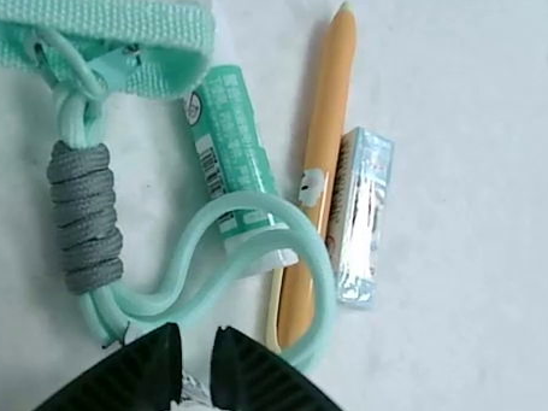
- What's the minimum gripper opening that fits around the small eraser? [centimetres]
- 1.6 cm
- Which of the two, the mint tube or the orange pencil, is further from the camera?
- the orange pencil
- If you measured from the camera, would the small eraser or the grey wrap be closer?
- the grey wrap
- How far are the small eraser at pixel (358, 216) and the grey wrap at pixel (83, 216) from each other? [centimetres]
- 9.0 cm
